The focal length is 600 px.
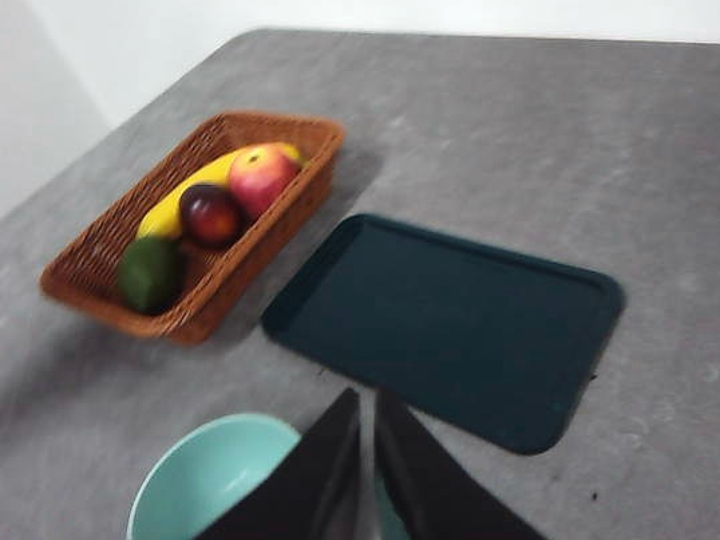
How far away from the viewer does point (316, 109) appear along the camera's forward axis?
2.533ft

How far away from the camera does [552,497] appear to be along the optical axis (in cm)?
37.3

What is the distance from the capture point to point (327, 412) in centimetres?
10.8

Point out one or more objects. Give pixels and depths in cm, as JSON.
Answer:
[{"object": "banana", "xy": [161, 220], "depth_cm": 60.8}, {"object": "dark maroon fruit", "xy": [209, 213], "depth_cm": 57.8}, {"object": "red-orange fruit", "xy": [260, 178], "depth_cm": 57.7}, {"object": "teal bowl", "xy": [198, 484], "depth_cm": 41.2}, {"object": "avocado", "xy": [149, 272], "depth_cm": 54.4}, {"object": "brown wicker basket", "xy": [268, 244], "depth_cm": 56.9}]

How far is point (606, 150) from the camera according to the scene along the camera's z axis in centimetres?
57.6

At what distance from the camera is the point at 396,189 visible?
0.619m

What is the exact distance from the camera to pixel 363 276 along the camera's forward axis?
541 millimetres

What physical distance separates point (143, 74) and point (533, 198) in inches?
36.65

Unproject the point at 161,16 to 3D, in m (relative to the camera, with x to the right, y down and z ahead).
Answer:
(-0.349, -0.445, 1.063)

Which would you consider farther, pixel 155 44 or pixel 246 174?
pixel 155 44

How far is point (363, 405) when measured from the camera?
45.4 cm

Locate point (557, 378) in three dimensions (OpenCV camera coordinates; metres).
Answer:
(0.138, 0.076, 0.422)

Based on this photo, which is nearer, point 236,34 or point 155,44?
point 236,34

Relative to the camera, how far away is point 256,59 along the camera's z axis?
0.925 metres

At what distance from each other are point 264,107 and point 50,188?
0.306 meters

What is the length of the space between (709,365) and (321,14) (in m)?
0.729

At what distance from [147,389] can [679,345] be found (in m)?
0.419

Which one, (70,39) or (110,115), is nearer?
(70,39)
